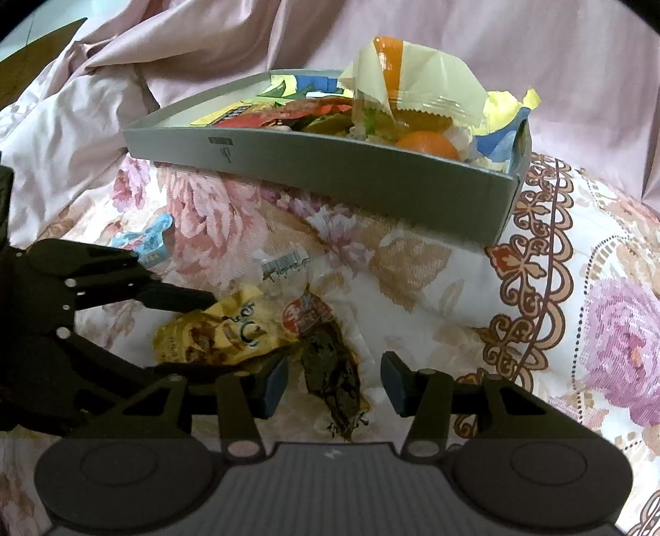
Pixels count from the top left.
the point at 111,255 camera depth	17.0 centimeters
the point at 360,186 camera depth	14.1 centimeters
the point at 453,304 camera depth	15.2 centimeters
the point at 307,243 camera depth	20.1 centimeters
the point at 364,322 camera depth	18.1 centimeters
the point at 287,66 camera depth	38.5 centimeters
